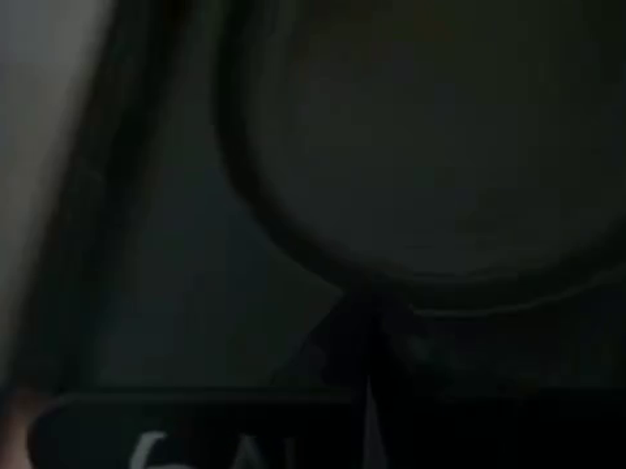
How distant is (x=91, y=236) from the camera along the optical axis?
30.9 cm

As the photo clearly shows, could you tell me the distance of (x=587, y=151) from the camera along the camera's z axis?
0.575 feet

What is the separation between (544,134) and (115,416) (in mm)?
199

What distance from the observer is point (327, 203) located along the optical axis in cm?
21.9

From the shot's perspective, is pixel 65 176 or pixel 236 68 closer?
pixel 236 68

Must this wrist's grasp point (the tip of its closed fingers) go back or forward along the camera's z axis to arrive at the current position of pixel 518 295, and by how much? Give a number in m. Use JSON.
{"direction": "forward", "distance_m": 0.066}

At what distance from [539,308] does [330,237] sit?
0.10 meters

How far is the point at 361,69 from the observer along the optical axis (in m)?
0.23

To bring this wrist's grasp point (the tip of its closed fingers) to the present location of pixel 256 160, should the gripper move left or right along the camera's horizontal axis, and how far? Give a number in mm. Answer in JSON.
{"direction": "left", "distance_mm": 46}

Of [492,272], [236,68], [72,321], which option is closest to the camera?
[492,272]

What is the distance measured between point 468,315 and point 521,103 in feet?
0.33

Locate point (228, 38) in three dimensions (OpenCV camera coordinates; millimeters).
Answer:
(-48, -112, 243)

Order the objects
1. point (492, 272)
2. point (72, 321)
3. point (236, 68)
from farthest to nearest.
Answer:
point (72, 321)
point (236, 68)
point (492, 272)

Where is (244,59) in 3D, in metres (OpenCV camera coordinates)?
(-0.039, -0.101, 0.245)

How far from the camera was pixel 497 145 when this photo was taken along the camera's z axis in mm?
190

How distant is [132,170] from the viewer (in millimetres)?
298

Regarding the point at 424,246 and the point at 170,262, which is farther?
the point at 170,262

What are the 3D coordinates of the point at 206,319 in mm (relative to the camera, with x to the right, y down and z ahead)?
(-62, 50, 250)

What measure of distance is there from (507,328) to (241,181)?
150mm

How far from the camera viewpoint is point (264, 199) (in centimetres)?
22.7

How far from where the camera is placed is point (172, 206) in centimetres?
28.1

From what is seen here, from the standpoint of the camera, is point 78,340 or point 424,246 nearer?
point 424,246

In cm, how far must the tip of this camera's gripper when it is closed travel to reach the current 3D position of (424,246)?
9.5

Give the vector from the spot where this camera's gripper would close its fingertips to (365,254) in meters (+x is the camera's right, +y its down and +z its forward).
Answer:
(0.011, -0.010, 0.097)

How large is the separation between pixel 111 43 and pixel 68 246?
0.480 ft

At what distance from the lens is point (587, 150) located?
17.5cm

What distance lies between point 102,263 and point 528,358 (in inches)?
10.63
